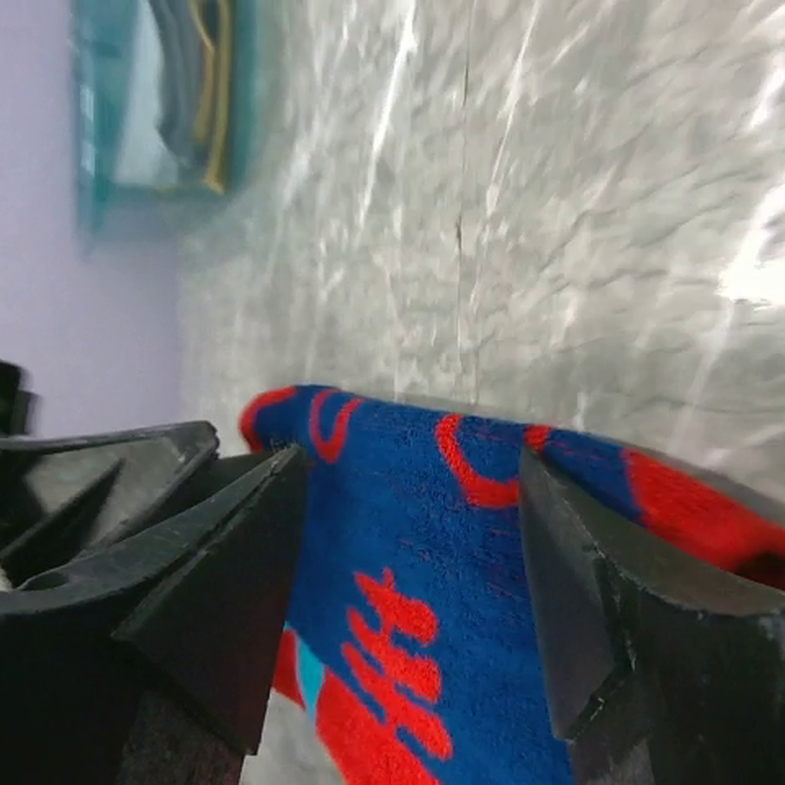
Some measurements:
<question>How far the fingers are from the towel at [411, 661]?</question>
<answer>7.4 centimeters</answer>
